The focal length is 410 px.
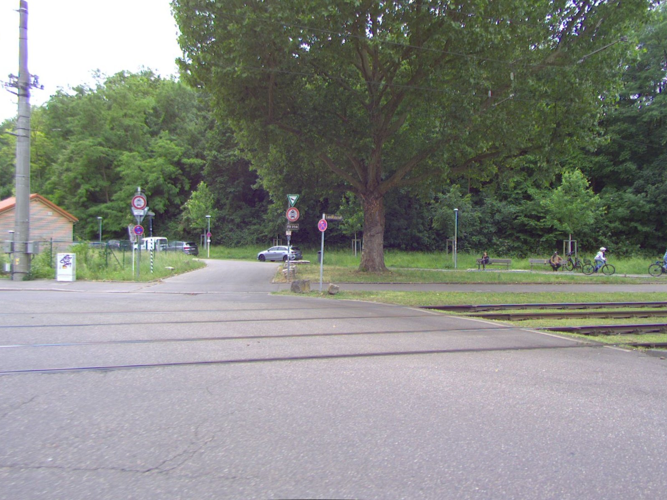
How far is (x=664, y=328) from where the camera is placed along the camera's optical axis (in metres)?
9.13

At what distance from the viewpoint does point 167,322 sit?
299 inches

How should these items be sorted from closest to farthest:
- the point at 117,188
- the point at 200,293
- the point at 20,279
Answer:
the point at 200,293, the point at 20,279, the point at 117,188

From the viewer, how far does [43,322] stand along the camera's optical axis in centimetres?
709

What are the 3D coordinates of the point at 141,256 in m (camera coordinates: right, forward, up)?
(-11.19, 23.42, -0.39)

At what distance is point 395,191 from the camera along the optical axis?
1628 inches

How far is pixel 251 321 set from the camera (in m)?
7.98

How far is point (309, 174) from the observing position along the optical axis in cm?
2655

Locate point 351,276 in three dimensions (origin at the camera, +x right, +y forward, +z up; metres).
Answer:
(0.80, 18.75, -1.19)

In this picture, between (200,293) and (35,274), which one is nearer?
(200,293)

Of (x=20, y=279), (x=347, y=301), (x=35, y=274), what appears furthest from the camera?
(x=35, y=274)

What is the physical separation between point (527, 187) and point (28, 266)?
3882cm

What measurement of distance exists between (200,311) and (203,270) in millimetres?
13181

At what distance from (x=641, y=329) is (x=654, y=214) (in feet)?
105

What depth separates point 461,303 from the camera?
12.1 meters

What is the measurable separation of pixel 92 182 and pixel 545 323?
194 ft

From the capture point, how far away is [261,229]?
4517 cm

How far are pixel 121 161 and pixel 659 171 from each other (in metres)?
53.5

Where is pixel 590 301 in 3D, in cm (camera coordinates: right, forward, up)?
(809, 1327, -157)

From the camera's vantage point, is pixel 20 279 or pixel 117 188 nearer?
pixel 20 279

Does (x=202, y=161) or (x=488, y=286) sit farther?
(x=202, y=161)

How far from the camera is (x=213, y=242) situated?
4659 centimetres

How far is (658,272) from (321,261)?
18689 millimetres
